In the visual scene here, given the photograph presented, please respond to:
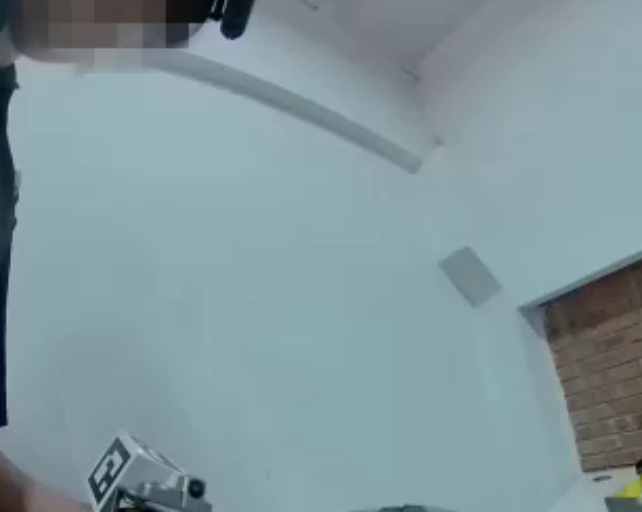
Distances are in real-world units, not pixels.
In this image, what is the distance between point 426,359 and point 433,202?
692 millimetres

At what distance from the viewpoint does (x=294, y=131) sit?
1.197m

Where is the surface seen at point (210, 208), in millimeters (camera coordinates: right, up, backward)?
(-280, 125, -858)

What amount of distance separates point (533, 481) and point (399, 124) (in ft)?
5.210

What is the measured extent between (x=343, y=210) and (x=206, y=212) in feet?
1.396

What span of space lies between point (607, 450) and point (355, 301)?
102.3cm

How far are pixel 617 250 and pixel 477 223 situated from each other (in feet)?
1.767

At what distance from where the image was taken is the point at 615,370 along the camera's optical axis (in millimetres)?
725

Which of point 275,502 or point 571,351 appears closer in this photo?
point 275,502

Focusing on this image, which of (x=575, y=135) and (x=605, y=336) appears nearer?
(x=605, y=336)

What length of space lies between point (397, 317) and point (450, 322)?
240 mm

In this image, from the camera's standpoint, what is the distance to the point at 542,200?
3.403 feet

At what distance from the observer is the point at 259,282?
79.6 cm

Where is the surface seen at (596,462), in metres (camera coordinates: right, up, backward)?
(0.939, -0.667, -0.653)

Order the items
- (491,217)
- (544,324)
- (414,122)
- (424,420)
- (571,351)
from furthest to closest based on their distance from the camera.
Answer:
(414,122), (491,217), (544,324), (571,351), (424,420)

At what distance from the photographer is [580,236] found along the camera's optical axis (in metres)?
0.872

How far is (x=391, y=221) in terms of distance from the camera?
3.816ft

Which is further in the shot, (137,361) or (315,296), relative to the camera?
(315,296)

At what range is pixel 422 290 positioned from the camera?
1.043 metres

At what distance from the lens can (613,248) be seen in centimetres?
76.0

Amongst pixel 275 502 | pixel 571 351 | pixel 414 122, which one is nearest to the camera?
pixel 275 502

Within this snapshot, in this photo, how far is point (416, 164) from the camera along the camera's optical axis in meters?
1.428

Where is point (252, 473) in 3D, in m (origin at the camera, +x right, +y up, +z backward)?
(-0.157, -0.407, -0.535)
